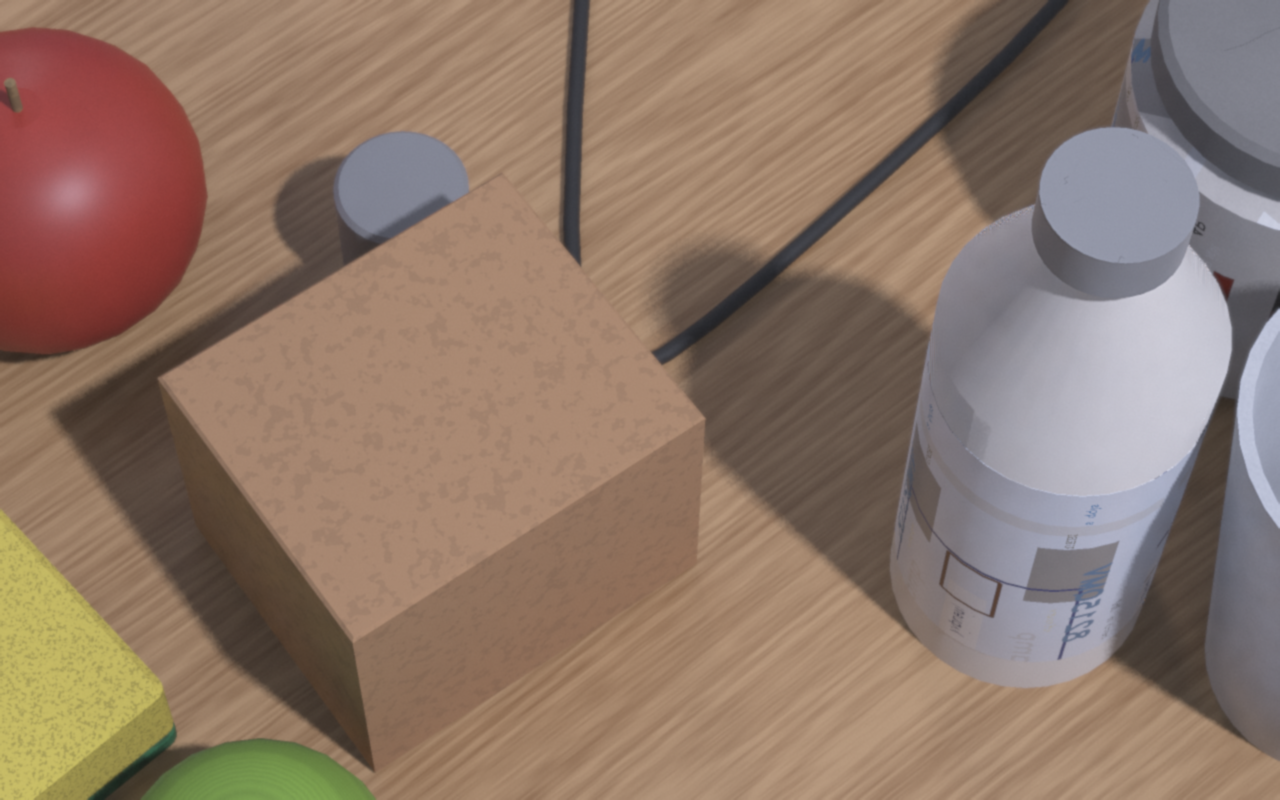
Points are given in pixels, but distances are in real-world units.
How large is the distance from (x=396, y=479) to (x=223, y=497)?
0.045 metres

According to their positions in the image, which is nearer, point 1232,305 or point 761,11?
point 1232,305

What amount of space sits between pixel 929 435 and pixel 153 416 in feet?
0.659

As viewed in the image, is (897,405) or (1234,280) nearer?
(1234,280)

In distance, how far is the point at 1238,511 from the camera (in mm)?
642

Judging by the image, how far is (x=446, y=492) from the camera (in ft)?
2.173

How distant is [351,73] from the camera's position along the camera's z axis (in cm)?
80.1

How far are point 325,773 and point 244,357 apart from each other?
9.1 centimetres

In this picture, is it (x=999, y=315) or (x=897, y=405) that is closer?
(x=999, y=315)

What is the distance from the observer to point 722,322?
30.14 inches

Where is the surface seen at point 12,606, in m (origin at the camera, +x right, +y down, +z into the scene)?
(-0.139, 0.046, 0.698)

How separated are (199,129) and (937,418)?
23.6 cm

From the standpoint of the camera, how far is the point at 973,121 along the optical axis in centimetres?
79.6

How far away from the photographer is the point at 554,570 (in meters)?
0.685

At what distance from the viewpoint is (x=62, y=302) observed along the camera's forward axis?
71.6 cm

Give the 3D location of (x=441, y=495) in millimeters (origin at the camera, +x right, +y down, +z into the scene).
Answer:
(-42, 20, 662)

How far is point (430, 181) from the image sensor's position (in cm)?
73.9
